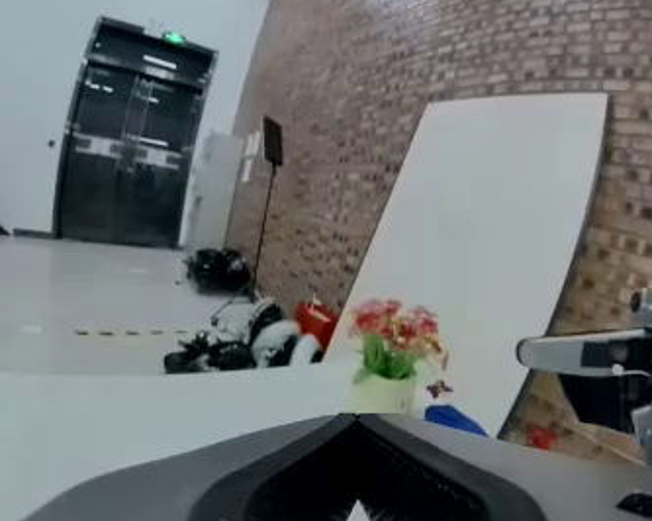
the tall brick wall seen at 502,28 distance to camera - 1.1m
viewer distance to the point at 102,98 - 3.6m
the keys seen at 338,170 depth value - no keys in this image
